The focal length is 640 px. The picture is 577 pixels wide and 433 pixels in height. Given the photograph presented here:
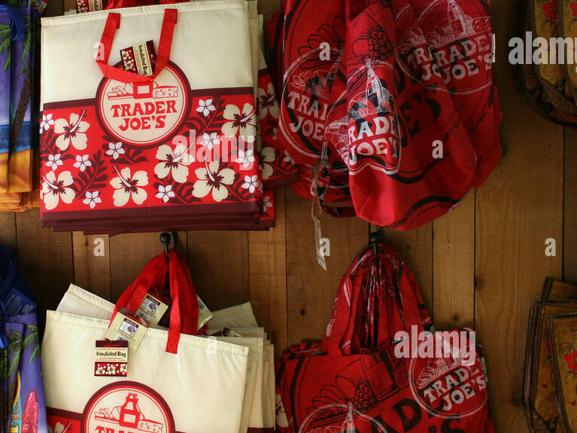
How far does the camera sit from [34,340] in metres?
1.50

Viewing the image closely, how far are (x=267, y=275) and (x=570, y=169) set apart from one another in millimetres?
791

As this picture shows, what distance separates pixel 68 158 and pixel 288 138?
51 cm

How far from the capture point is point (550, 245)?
5.49 feet

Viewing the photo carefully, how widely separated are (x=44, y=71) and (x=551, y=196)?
1.26 meters

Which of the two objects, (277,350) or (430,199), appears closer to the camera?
(430,199)

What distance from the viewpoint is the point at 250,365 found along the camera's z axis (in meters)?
1.52

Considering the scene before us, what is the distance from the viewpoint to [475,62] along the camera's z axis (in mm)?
1421

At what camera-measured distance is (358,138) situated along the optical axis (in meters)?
1.31

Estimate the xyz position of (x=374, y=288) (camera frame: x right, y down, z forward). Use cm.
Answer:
(21, 18, 162)

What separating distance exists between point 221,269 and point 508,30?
93 cm

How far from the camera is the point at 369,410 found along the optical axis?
5.18 ft

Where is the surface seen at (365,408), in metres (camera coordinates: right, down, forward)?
(0.18, 0.45, 1.58)

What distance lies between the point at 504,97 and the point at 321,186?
53 centimetres

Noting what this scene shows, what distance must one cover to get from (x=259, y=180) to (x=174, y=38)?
372mm

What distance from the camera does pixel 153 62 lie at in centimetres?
139

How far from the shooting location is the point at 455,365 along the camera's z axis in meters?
1.64

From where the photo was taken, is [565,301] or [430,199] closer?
[430,199]

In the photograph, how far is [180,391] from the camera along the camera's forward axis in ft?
4.80

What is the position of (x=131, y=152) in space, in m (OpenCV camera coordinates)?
(-0.35, -0.14, 1.41)
